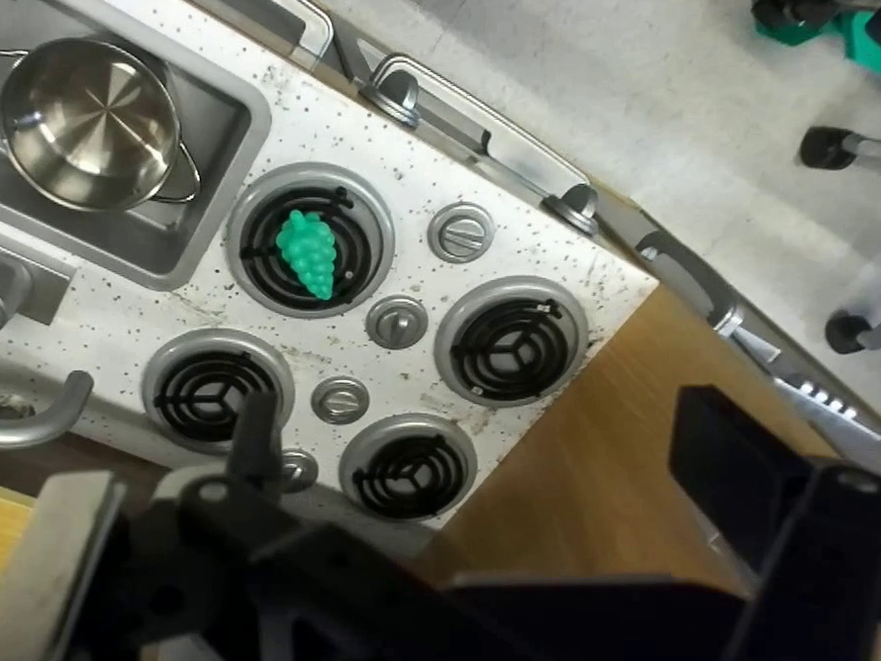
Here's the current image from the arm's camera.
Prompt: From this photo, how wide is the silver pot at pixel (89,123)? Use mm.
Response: ~127 mm.

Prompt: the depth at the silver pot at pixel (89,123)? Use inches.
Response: ~22.0 in.

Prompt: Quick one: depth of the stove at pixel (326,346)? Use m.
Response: ~0.624 m.

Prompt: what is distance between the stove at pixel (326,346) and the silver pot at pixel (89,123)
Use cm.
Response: ~25.8 cm.

